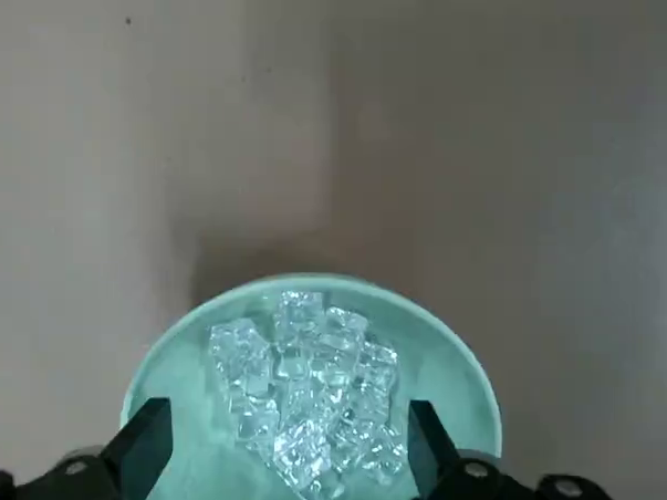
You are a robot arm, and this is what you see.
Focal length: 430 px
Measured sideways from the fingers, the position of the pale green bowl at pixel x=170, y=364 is 47 millimeters to the left.
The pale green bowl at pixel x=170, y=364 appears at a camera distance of 164 millimeters.
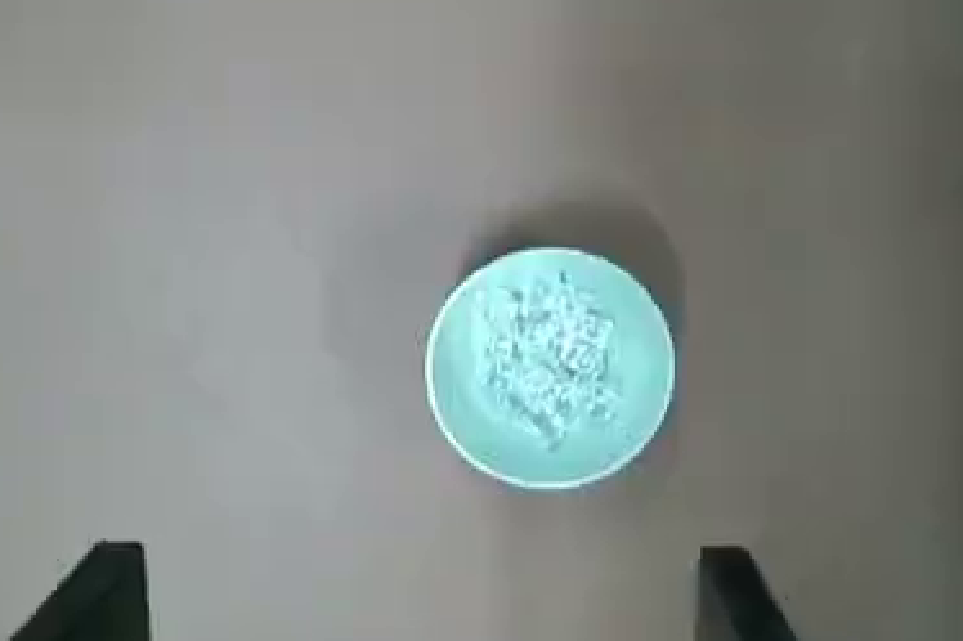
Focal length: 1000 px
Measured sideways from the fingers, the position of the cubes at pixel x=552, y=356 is 42 millimeters to the right.
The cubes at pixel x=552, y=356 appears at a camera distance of 576 millimeters.
